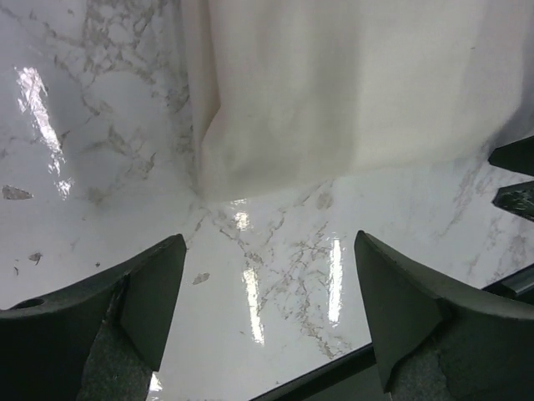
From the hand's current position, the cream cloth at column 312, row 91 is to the right.
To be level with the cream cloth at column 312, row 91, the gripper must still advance 0.073m.
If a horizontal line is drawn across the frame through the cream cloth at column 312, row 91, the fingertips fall below it.
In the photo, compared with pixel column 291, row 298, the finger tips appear higher.
